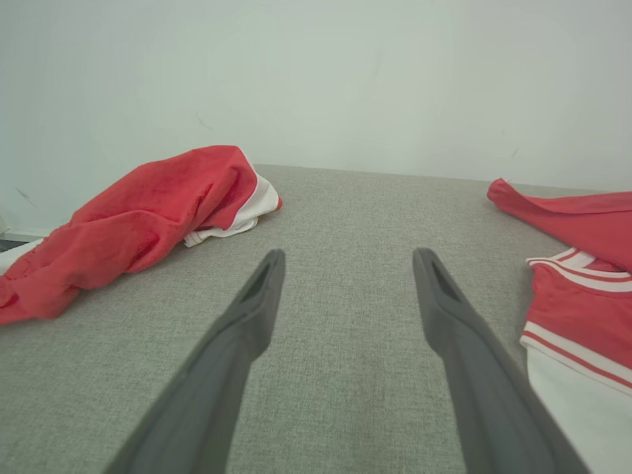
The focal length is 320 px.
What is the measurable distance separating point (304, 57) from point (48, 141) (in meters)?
0.558

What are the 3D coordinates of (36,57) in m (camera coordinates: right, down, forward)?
(-0.505, -0.325, 0.602)

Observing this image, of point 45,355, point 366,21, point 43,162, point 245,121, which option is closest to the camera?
point 45,355

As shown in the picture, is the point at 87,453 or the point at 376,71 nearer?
the point at 87,453

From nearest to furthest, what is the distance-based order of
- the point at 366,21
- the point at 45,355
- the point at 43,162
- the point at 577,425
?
the point at 577,425
the point at 45,355
the point at 366,21
the point at 43,162

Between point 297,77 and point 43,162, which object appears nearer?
point 297,77

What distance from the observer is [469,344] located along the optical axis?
6.9 centimetres

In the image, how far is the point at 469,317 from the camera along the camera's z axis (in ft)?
0.243

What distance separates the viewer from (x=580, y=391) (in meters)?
0.163

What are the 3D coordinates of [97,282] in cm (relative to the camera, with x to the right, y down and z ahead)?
(-15.9, 3.3, 24.2)

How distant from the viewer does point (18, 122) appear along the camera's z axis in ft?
2.206

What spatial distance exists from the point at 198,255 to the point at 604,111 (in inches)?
26.51

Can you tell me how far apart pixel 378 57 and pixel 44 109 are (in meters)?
0.645

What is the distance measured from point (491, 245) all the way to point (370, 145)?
0.368 m

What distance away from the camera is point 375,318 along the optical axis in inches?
8.43

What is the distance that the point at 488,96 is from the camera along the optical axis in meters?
0.517

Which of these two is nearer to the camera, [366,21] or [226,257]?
[226,257]

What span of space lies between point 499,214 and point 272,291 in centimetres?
31.2

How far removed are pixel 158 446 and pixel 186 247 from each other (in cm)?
25.4

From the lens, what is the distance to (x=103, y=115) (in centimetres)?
63.9

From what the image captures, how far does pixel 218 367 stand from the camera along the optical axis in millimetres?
69

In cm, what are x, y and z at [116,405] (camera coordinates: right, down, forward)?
(-11.3, 9.5, 18.0)

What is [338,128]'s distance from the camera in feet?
1.921
